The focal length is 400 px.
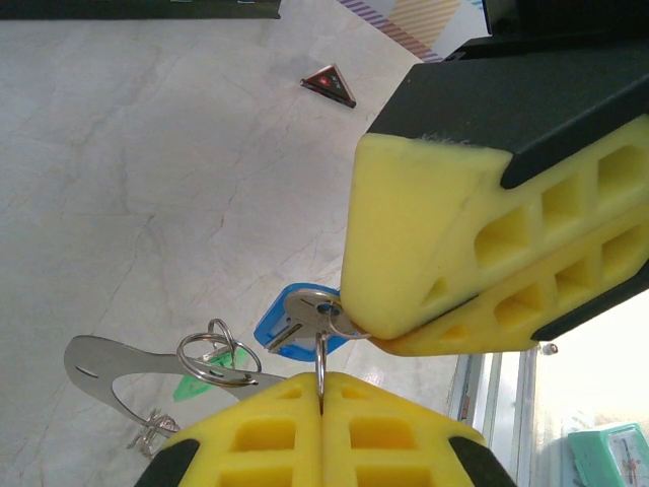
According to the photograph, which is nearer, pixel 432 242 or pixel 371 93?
pixel 432 242

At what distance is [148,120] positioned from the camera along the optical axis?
13.60 inches

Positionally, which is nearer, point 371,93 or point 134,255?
point 134,255

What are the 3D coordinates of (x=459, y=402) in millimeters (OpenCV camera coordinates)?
(118, 131, 330)

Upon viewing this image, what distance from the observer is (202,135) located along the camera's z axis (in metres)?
0.361

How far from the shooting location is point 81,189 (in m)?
0.290

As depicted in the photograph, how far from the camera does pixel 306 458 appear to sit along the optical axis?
0.059m

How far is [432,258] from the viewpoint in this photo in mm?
67

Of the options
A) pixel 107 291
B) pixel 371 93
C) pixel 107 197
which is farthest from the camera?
pixel 371 93

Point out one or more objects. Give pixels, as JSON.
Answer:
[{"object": "keyring", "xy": [320, 360]}]

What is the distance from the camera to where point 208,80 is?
0.398 metres

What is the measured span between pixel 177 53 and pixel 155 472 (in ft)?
1.409

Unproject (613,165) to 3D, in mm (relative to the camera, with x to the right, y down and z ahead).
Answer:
(54, -15, 73)

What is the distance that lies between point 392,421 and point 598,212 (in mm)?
53

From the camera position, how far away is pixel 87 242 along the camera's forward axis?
273 mm

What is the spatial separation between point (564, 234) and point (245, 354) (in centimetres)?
24.0

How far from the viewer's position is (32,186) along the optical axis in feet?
0.909

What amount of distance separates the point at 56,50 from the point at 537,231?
0.417 m
